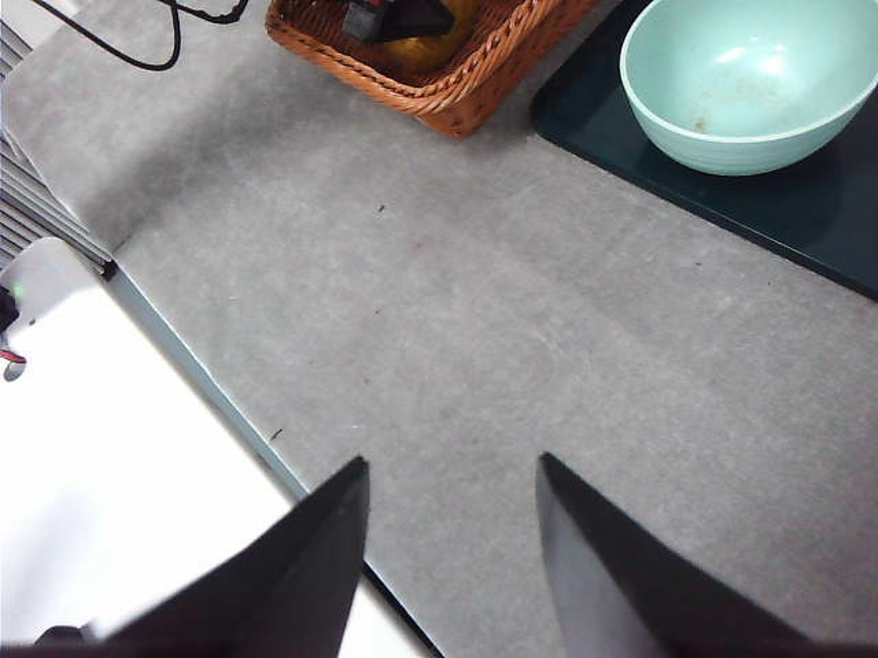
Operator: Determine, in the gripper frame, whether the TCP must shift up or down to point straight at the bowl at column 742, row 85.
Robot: up
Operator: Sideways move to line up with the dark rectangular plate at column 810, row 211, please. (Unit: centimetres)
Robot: right 18.1
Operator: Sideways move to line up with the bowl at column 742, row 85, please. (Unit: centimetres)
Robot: right 16.6
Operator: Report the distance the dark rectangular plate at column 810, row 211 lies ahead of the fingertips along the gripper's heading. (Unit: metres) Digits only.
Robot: 0.208
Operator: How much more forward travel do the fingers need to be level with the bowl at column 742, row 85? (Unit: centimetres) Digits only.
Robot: 27.3
